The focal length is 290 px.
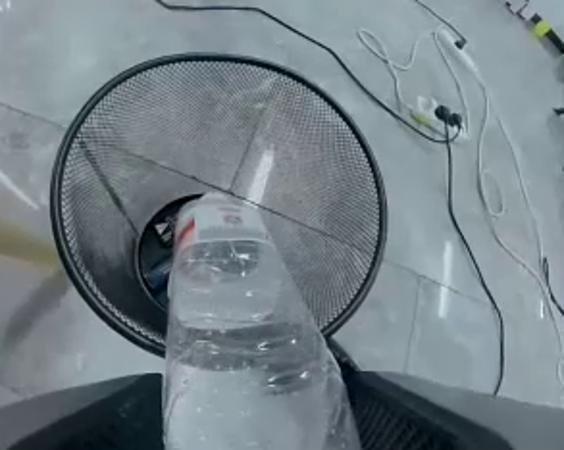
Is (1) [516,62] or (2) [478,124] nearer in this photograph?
(2) [478,124]

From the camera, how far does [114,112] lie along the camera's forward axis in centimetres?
19.8

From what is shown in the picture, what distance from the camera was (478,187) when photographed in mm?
712

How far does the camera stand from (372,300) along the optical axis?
50.5 cm

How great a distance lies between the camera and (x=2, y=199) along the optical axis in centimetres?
34.9

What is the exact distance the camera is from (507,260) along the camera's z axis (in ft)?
2.210

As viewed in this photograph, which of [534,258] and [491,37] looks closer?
[534,258]

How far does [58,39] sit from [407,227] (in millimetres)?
831

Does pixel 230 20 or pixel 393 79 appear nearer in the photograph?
pixel 230 20

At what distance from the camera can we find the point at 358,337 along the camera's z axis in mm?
476

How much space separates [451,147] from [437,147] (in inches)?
2.35

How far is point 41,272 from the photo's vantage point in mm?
349

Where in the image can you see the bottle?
[247,374]

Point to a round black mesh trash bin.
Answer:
[120, 164]

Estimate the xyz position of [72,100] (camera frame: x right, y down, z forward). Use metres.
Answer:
(-0.373, -0.227, 0.432)

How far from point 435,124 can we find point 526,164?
1.666 feet

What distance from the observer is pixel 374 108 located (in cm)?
66.1

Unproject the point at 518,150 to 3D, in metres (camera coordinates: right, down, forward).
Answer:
(0.845, -0.269, 0.876)

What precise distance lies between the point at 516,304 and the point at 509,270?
9.4 cm
